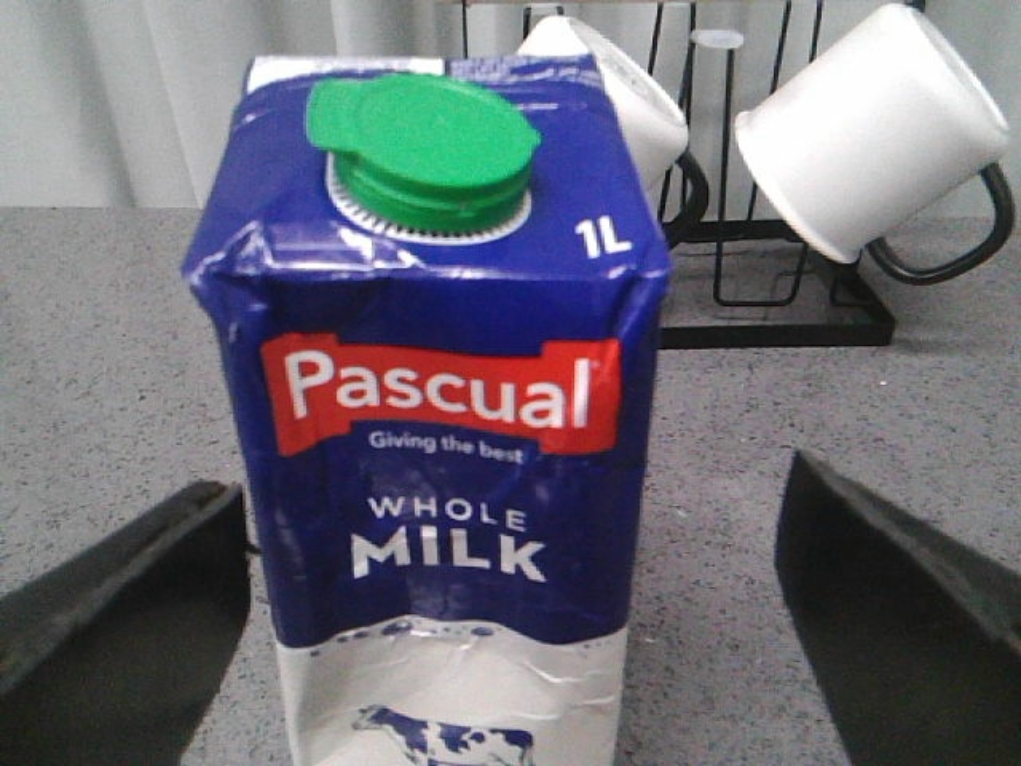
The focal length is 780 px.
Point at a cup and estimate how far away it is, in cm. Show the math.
Location: (887, 120)
Edge pixels: (813, 61), (970, 266)
Apparent span = √((970 - 813)² + (266 - 61)²) = 258 px
Actual span ≈ 11.9 cm
Depth = focal length · actual span / apparent span = 780 · 11.9 / 258 = 36.0 cm
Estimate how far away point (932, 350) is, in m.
0.430
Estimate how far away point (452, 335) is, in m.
0.115
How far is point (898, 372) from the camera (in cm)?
41.3
